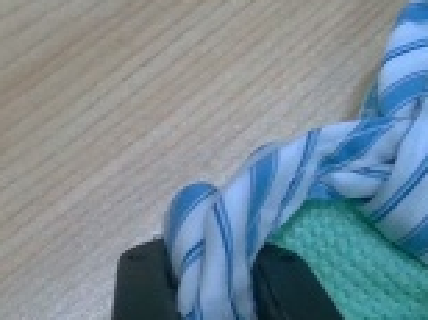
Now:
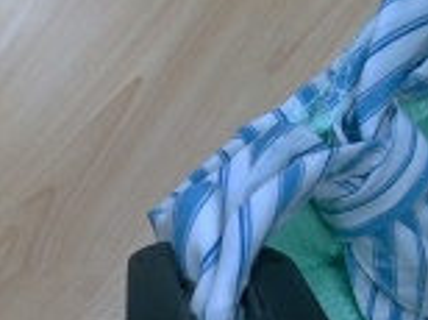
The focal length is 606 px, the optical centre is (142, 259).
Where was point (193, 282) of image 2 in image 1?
on the gripper
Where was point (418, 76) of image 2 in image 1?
moved
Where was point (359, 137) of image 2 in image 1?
moved
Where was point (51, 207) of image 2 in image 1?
out of view
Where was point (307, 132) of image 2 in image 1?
moved
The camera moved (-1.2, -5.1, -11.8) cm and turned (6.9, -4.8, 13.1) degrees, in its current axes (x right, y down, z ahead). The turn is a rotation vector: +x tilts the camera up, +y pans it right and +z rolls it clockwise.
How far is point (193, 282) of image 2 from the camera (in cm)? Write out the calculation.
Match in image 1: it moves with the camera, so can't triangulate
Depth ~ 9.1 cm
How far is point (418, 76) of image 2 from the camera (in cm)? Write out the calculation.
Match in image 1: it moved, so can't triangulate
Depth ~ 10.4 cm
